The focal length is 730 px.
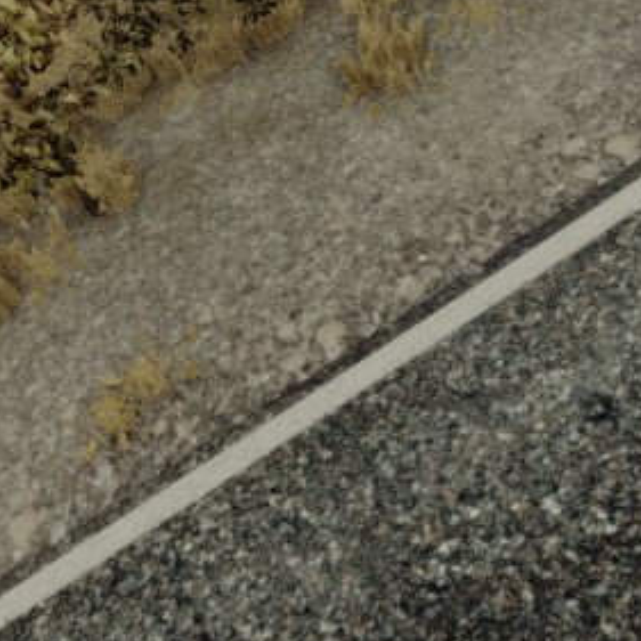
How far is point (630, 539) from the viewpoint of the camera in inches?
113

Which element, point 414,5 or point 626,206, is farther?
point 414,5

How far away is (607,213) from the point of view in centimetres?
377

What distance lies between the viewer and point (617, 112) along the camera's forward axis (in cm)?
430

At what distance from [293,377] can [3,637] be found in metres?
1.87

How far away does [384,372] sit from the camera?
145 inches

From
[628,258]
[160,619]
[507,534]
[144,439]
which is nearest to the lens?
[507,534]

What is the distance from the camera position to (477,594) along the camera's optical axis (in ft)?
9.67

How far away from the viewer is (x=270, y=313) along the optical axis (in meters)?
4.34

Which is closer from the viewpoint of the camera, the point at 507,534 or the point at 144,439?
the point at 507,534

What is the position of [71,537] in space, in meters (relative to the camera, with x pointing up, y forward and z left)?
(-1.11, 3.85, 1.29)

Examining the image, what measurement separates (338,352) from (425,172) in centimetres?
136

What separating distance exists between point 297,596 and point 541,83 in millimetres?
3435

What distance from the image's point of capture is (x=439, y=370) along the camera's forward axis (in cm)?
358

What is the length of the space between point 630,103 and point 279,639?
138 inches

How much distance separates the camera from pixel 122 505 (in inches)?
152

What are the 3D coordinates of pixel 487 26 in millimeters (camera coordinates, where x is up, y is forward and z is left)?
(2129, 5138, -1196)

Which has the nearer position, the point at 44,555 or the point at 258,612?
the point at 258,612

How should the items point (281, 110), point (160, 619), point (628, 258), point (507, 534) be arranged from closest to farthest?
point (507, 534) → point (160, 619) → point (628, 258) → point (281, 110)

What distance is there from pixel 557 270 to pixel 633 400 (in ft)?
2.61

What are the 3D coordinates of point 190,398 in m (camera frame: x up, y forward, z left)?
(-0.43, 4.20, 0.75)

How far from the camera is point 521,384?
3389 mm

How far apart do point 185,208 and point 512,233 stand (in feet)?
7.56
